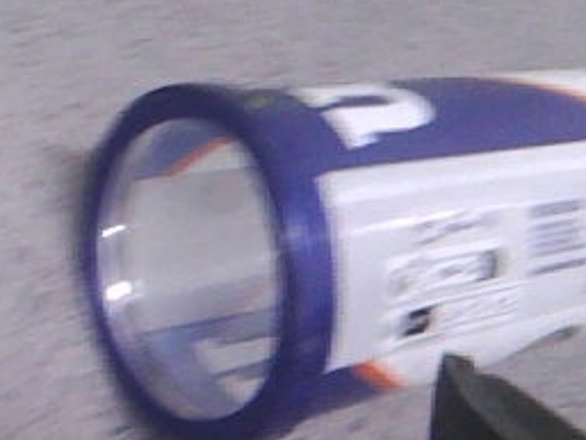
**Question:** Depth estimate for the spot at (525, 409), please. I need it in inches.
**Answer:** 4.1 inches

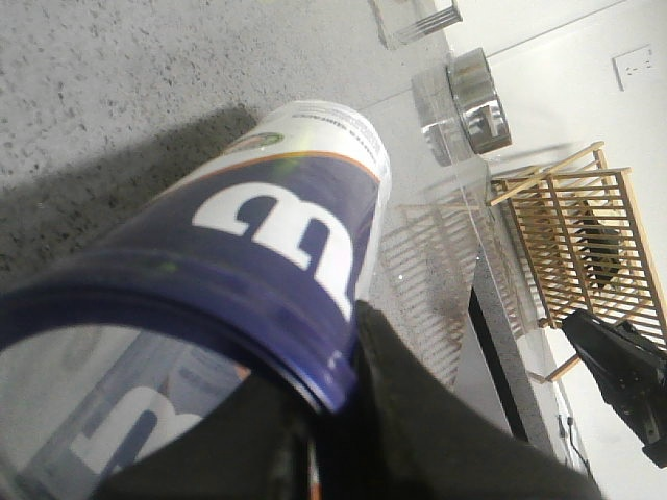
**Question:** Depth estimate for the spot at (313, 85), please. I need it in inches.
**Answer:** 14.7 inches

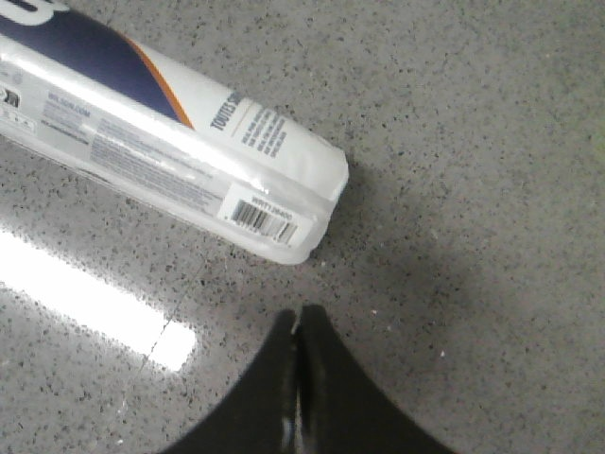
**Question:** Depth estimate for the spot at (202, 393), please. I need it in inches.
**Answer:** 10.9 inches

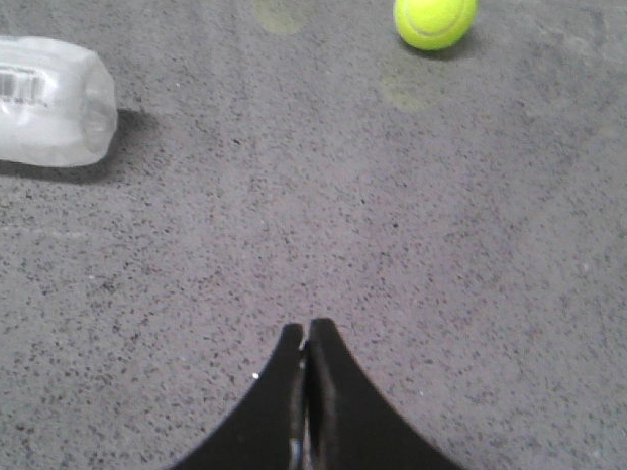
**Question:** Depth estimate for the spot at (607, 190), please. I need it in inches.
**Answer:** 13.6 inches

